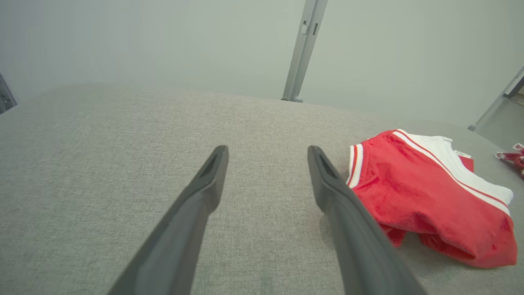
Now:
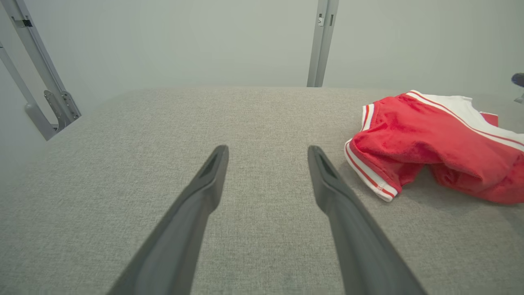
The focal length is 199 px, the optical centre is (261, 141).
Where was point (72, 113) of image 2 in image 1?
[3, 97]
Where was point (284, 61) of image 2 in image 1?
[262, 66]
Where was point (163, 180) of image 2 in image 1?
[92, 236]
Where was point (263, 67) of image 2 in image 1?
[238, 70]
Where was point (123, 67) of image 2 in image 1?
[71, 50]
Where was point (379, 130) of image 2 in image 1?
[371, 185]
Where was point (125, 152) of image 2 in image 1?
[43, 185]
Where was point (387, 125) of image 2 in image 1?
[379, 179]
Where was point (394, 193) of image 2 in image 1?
hidden
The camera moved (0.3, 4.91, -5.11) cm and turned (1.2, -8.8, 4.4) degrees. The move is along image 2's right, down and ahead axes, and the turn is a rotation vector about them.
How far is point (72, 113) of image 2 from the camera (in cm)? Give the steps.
In image 1: (3, 97)
Lens distortion: too large to triangulate
Depth by eye: about 83.3 cm
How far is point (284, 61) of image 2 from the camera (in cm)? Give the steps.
In image 1: (262, 66)
Lens distortion: small
With the camera's turn undone = (262, 66) rotated by (-1.2, 8.8, -4.4) degrees = (287, 69)
Shift in y = 69 - 61 = 8 px, too small to triangulate
Depth by eye: about 74.7 cm
